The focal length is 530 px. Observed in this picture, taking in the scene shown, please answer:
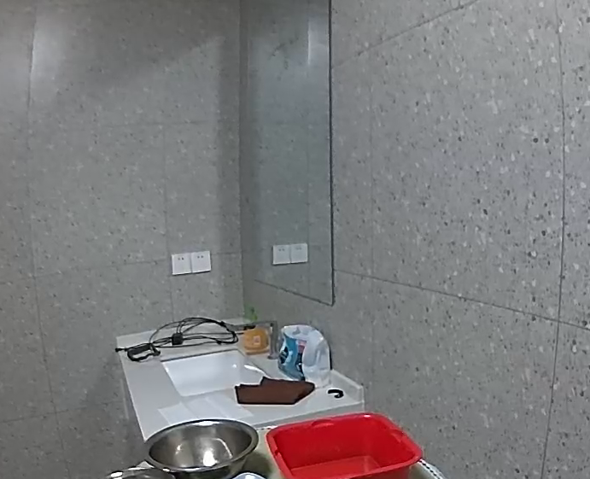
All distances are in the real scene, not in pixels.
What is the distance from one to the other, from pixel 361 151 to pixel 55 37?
1493mm

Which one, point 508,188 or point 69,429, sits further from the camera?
point 69,429

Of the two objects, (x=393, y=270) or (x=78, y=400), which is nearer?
(x=393, y=270)

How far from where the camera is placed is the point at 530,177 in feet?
2.745

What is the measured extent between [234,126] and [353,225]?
3.575 ft

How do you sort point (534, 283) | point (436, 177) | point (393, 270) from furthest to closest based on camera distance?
point (393, 270) → point (436, 177) → point (534, 283)

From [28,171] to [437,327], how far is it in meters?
1.721

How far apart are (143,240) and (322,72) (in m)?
1.063

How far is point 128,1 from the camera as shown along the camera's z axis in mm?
2077

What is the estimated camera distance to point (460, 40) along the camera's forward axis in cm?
98.2

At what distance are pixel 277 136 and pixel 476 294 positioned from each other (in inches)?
43.49

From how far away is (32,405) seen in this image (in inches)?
78.46

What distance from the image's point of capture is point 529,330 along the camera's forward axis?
2.755 feet

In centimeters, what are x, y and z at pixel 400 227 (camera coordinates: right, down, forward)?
(24.0, -3.1, 120.9)

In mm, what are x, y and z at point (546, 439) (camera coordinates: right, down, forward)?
(436, 332, 789)

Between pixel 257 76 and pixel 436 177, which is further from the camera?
pixel 257 76

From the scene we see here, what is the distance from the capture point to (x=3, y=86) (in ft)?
6.242

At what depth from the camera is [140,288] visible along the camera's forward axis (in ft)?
7.133

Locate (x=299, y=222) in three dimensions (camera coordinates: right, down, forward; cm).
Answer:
(1.3, -5.6, 173.0)

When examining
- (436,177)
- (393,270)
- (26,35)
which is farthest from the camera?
(26,35)

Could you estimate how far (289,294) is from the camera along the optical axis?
6.048 ft

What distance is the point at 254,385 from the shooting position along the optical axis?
152.6 centimetres

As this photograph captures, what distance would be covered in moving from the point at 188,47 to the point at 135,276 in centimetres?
101.1
